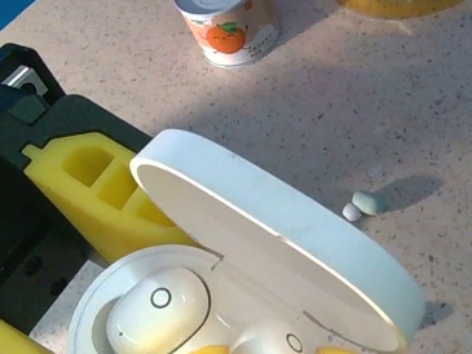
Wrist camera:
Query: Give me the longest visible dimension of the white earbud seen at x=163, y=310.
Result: 2.1cm
